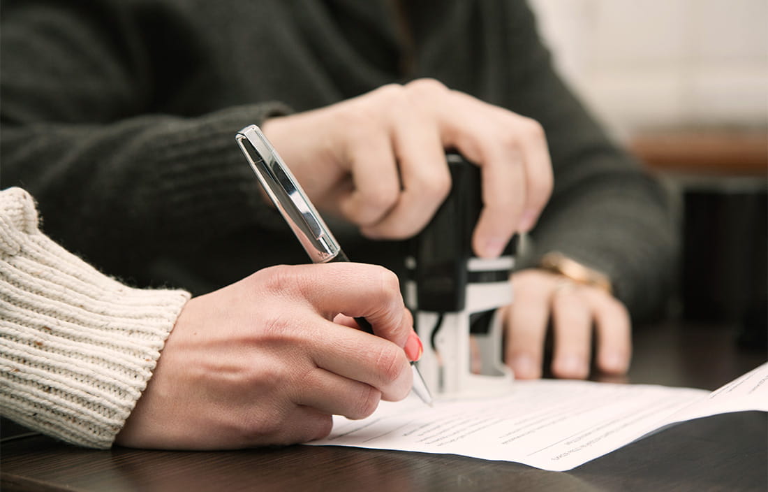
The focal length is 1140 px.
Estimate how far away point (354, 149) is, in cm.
51.4
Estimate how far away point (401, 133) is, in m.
0.505
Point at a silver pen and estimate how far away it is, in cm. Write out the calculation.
Pixel: (301, 216)
Opposite edges: (242, 129), (431, 404)
Apparent span = sqrt((431 - 242)^2 + (404 - 129)^2) = 334 px
True span: about 11.7 cm
Depth = focal length * true span / apparent span = 1140 * 11.7 / 334 = 39.9 cm
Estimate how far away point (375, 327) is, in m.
0.413
